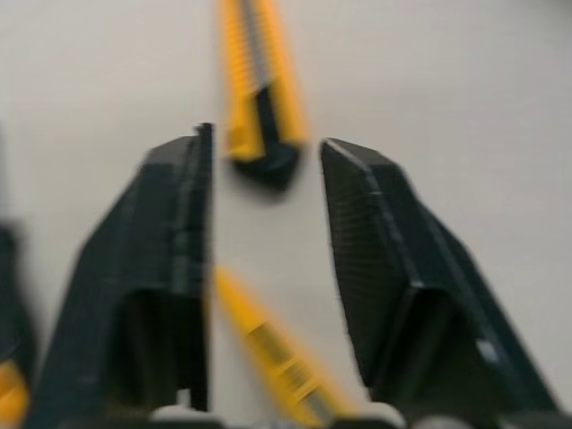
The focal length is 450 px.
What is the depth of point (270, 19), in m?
0.236
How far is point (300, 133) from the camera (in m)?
0.193
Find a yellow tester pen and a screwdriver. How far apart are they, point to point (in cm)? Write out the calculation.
Yellow tester pen: at (302, 390), depth ≈ 14.4 cm
Screwdriver: at (7, 373), depth ≈ 16.8 cm
Offset across the image ≈ 11.0 cm
Depth offset = 16.8 - 14.4 = 2.4 cm
Total distance = √(offset across the image² + depth offset²) = √(11.0² + 2.4²) = 11.3 cm
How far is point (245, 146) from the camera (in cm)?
19.6
